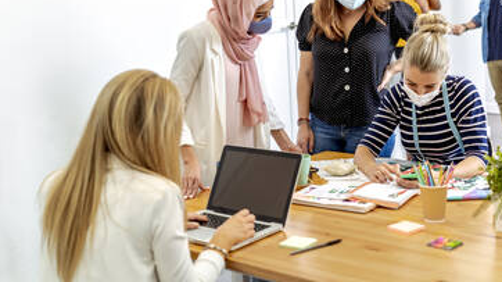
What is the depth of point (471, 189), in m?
2.287
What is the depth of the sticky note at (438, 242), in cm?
186.6
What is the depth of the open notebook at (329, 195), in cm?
228.7
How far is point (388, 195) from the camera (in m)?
2.266
